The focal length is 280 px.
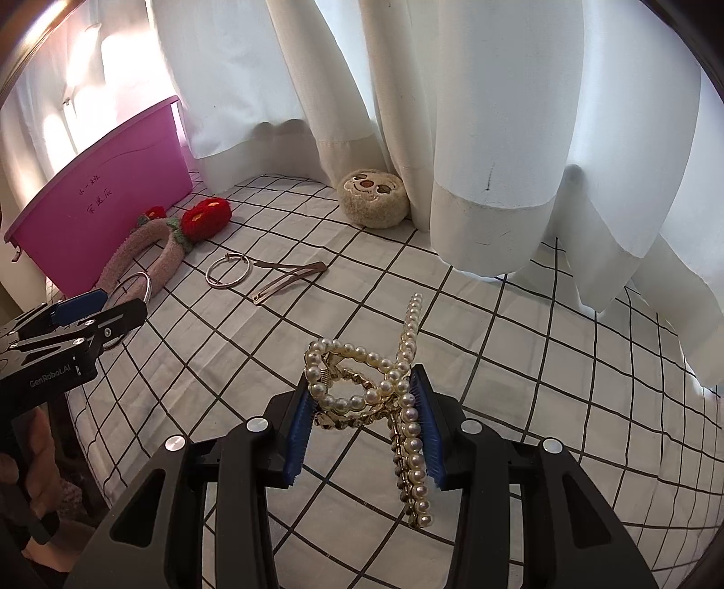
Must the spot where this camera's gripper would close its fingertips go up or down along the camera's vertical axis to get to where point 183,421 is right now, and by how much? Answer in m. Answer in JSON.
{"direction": "down", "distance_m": 0.045}

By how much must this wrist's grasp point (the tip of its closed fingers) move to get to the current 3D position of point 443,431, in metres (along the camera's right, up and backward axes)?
(0.023, -0.001, 0.053)

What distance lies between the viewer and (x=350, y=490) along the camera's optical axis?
0.133m

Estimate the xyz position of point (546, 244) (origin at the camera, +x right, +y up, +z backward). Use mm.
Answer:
(190, 67, -239)

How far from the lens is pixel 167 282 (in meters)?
0.256

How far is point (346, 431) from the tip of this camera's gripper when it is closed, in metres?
0.047

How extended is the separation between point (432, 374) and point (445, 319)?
0.148 feet

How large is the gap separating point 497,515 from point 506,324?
0.169m

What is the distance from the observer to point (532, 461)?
63 mm

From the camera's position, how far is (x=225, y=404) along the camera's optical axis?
0.169 meters

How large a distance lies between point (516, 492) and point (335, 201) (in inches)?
12.69

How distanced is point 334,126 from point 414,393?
261mm

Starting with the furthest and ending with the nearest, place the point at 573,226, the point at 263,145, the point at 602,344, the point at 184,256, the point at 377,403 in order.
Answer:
the point at 263,145 → the point at 184,256 → the point at 573,226 → the point at 602,344 → the point at 377,403

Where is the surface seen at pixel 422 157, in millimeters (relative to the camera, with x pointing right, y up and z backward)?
(47, 122, -198)

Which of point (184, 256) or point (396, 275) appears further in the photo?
point (184, 256)

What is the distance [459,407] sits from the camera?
0.088m

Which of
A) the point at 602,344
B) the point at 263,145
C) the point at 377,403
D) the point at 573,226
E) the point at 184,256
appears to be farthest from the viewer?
the point at 263,145

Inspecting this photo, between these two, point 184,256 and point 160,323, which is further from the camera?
point 184,256

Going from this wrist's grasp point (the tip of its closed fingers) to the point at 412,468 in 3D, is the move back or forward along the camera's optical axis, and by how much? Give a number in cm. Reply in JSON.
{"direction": "back", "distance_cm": 4.5}

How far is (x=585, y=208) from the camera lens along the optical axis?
17.9cm

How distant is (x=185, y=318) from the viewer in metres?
0.221

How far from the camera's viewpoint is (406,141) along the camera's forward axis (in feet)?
0.629

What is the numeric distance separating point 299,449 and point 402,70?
228mm

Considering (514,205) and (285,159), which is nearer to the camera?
(514,205)

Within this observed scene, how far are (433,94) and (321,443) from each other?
25.5cm

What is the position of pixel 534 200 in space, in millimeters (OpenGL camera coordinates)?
(121, 77, -159)

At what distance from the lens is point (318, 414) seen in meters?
0.099
